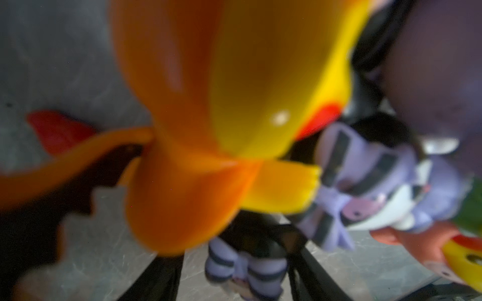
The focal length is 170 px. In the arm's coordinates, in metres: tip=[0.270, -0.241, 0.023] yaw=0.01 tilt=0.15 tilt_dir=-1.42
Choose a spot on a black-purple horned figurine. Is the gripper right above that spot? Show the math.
Black-purple horned figurine: at (245, 268)
Where the gripper would land: (235, 227)
Offset right in the picture ≈ 0.003 m
Offset up in the picture ≈ 0.023 m (measured parallel to the ground, though from here the point appears below the landing spot)
Picture right, in the arm's axes = (cos(yaw), sin(yaw)) = (cos(0.01), sin(0.01)) = (1.000, 0.010)
Picture up, in the arm's axes = (-sin(yaw), cos(yaw)) = (-0.010, 1.000)
Move = offset right × picture right + offset up × picture up = 0.003 × (1.000, 0.010) + 0.023 × (-0.010, 1.000) = (0.003, 0.023) m
Goal = tip + move = (0.270, -0.241) + (0.003, 0.023) = (0.273, -0.218) m
Distance to move = √(0.003² + 0.023²) = 0.023 m
Lined up (within 0.02 m)? 0.023 ≥ 0.02, so no
